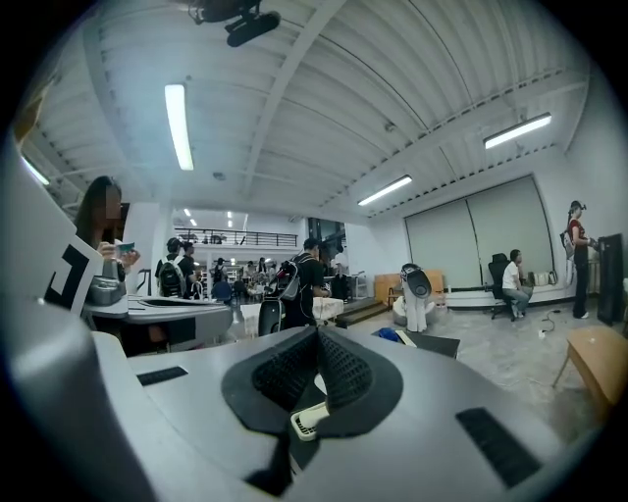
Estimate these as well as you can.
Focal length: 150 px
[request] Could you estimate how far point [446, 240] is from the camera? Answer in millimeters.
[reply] 3211 mm
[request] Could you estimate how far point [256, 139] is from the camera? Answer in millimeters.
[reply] 1612 mm
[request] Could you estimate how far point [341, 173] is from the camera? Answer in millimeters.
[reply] 2712 mm
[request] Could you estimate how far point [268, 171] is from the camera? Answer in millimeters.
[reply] 2469 mm
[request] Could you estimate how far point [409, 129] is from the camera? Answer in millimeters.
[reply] 1584 mm
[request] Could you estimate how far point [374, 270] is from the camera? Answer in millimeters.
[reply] 5053 mm
